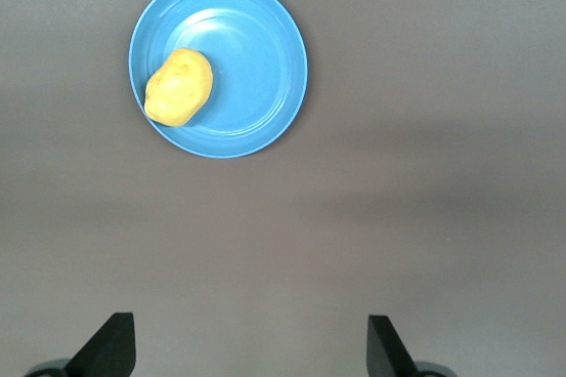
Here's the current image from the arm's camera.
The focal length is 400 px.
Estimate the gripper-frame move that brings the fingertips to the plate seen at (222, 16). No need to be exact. 0.05 meters left, 0.21 meters up, 0.31 meters forward
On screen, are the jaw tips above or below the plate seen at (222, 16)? below
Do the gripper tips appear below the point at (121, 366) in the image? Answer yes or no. no
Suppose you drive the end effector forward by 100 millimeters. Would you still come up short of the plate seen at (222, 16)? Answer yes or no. yes
